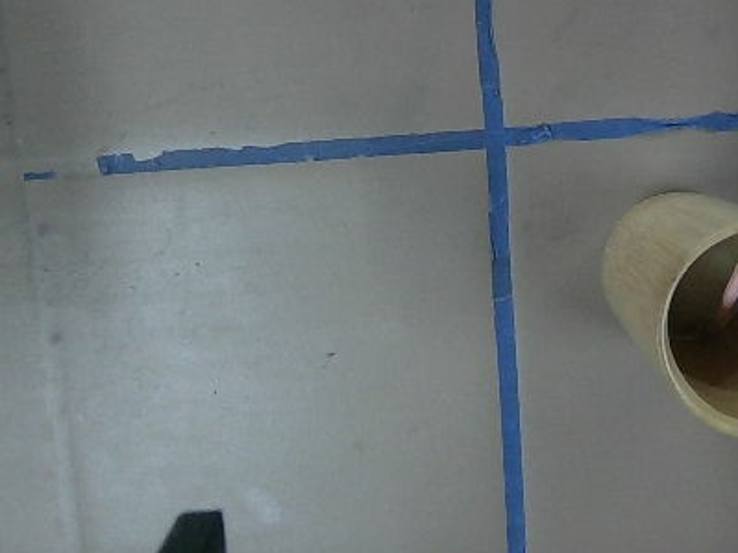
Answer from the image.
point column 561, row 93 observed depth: 17 inches
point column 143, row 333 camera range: 19 inches
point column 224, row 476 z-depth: 19 inches
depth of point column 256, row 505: 19 inches
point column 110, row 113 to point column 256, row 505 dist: 9 inches
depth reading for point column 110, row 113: 18 inches
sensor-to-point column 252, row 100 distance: 17 inches
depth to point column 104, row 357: 19 inches
